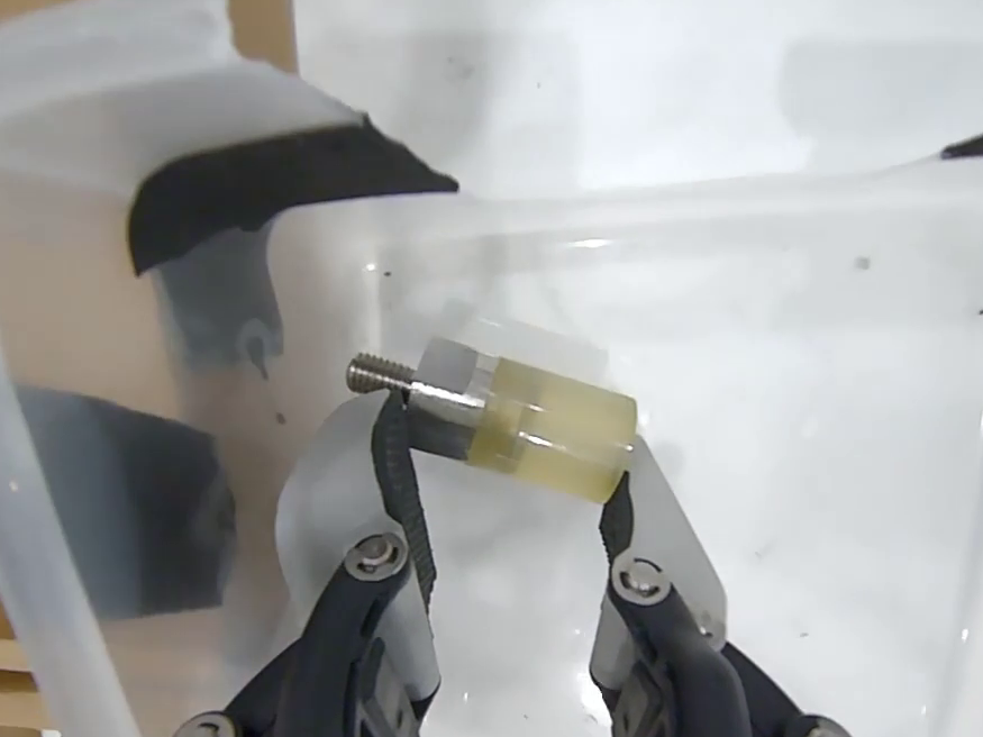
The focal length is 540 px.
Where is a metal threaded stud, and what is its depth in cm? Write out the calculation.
Location: (367, 371)
Edge pixels: (346, 373), (413, 373)
Span in pixels = 413 - 346 = 67 px
True span ≈ 1.5 cm
Distance from the camera = focal length × true span / span in pixels = 540 × 1.5 / 67 = 12.1 cm
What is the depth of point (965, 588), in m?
0.154
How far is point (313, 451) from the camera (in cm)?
10.7
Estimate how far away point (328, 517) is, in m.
0.098
